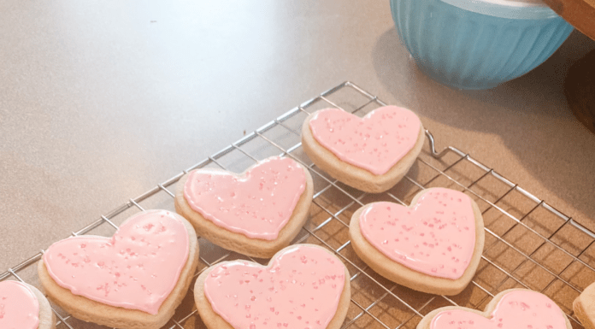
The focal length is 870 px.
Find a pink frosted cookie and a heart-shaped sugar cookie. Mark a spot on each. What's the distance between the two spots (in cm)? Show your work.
Pink frosted cookie: at (247, 206), depth: about 45.0 cm
Heart-shaped sugar cookie: at (125, 261), depth: about 42.3 cm
Offset in the image plane: about 6.3 cm
Depth offset = 45.0 - 42.3 = 2.7 cm
Distance = sqrt(offset in the image plane^2 + depth offset^2) = sqrt(6.3^2 + 2.7^2) = 6.9 cm
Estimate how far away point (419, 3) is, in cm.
51.5
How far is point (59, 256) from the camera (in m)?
0.422
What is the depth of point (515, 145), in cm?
53.5
